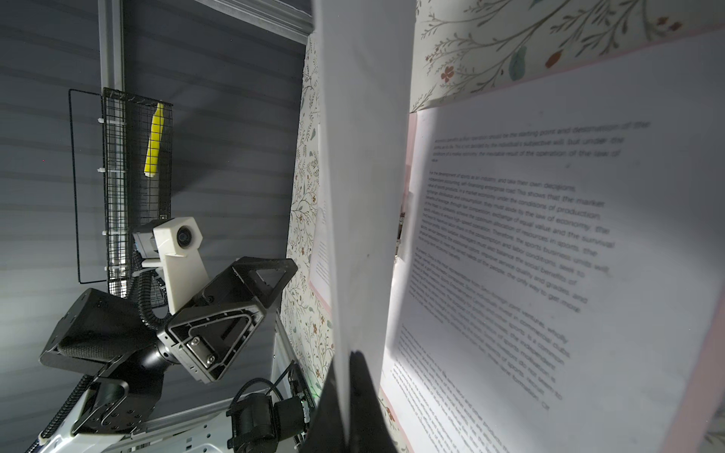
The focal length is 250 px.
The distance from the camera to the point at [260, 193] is 68.9 cm.
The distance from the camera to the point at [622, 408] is 10.9 cm.
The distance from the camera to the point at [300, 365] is 59.2 cm.
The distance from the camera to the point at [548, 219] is 14.1 cm.
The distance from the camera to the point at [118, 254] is 55.1 cm.
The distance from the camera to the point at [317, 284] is 51.1 cm.
